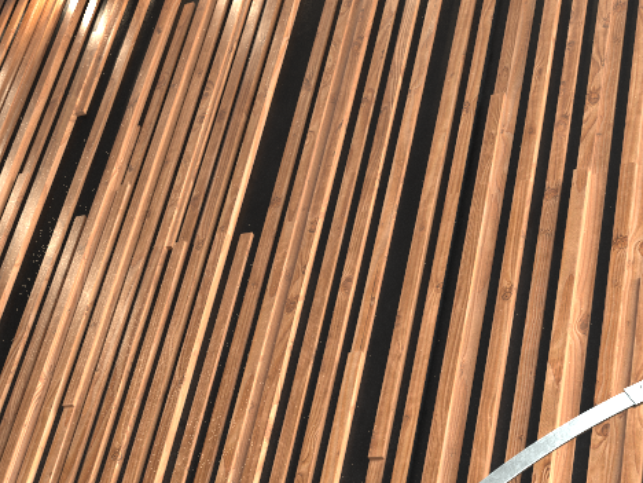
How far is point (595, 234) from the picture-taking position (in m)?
3.54

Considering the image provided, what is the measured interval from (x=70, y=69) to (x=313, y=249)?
187cm

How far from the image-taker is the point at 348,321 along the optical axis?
3708mm

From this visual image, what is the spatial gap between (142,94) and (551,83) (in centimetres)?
166

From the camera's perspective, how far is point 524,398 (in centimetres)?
324

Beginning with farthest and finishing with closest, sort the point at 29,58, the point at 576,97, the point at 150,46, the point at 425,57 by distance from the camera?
the point at 29,58
the point at 150,46
the point at 425,57
the point at 576,97

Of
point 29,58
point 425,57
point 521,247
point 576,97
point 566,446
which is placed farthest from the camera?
point 29,58

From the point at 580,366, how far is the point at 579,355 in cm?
4

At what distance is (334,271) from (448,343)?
56 cm

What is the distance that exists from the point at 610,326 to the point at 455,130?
104cm

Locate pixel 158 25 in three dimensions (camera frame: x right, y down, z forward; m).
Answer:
(-0.67, -0.85, 5.19)

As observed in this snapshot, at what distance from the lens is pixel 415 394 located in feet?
11.1

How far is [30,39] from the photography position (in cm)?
567

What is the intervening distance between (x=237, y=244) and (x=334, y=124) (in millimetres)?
526

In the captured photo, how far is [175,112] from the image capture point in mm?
4799

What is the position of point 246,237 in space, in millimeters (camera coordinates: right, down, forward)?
(-250, -13, 4137)

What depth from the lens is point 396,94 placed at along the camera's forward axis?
14.1ft

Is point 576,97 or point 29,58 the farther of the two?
point 29,58

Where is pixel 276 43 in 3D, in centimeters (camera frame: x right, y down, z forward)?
(-18, -71, 476)

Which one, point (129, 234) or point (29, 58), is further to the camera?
point (29, 58)

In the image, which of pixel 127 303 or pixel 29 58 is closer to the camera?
pixel 127 303

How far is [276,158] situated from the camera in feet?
14.3

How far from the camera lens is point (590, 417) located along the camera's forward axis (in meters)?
1.35
